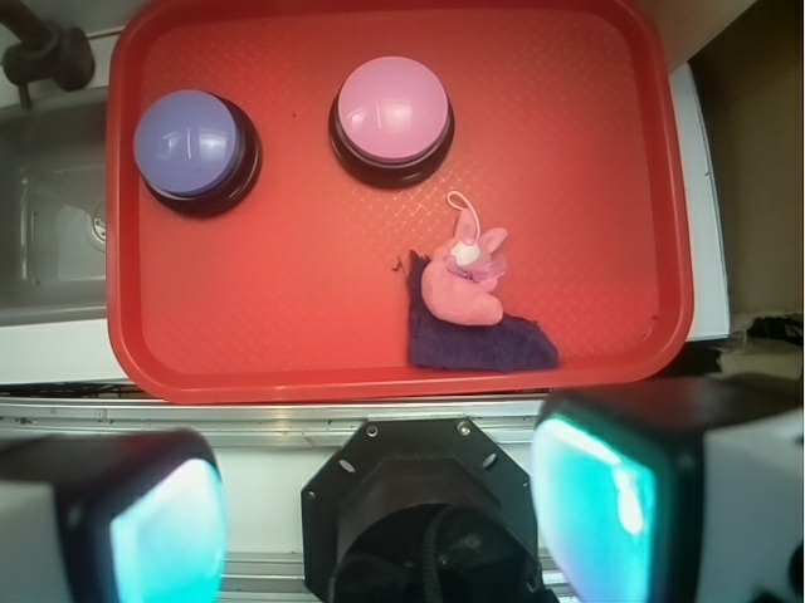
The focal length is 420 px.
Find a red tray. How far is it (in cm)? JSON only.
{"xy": [250, 300], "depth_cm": 29.0}
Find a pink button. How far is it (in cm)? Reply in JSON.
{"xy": [391, 117], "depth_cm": 26.4}
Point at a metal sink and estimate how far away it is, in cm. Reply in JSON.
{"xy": [52, 212], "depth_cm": 29.0}
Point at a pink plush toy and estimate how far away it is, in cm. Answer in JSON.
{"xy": [463, 278], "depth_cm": 26.1}
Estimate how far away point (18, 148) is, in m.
0.292
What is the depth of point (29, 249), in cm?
28.8
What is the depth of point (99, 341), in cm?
28.5
